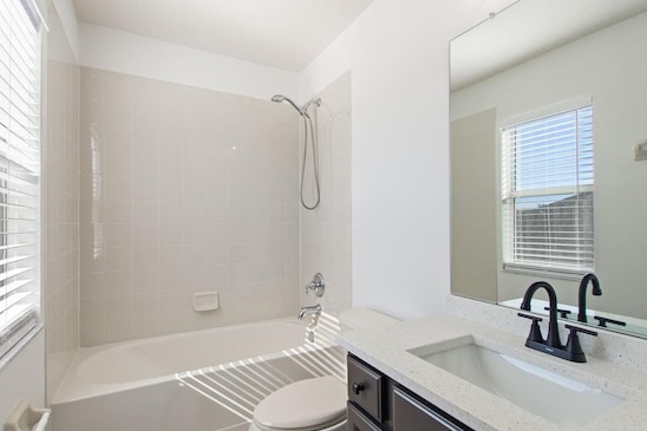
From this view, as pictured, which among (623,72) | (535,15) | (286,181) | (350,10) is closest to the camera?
(623,72)

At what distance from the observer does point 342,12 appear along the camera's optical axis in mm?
2104

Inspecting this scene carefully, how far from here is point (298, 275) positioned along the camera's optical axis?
2944mm

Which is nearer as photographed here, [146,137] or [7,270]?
[7,270]

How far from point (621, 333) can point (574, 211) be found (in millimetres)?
376

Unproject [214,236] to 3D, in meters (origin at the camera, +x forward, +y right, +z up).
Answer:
(2.60, -0.87, -0.17)

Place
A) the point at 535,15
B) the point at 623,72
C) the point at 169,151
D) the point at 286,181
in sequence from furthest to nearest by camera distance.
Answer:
the point at 286,181 > the point at 169,151 > the point at 535,15 > the point at 623,72

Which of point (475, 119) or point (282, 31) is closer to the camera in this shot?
point (475, 119)

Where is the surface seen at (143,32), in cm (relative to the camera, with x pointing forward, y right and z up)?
(233, -127, 128)

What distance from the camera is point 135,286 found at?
7.65ft

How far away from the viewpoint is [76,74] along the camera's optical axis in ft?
6.85

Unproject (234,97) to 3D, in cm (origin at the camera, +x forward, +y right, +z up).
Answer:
(269, -72, 96)

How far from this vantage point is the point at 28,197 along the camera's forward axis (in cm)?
132

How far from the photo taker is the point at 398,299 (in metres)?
1.80

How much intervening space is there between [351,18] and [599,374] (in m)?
2.21

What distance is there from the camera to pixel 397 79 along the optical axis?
1.82 metres

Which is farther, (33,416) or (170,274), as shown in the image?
(170,274)

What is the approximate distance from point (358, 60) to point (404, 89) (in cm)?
55

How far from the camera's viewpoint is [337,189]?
2420mm

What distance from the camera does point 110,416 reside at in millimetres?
1602

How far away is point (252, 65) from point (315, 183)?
1.12 metres

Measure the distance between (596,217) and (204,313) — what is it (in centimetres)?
246

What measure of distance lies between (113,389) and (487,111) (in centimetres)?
218
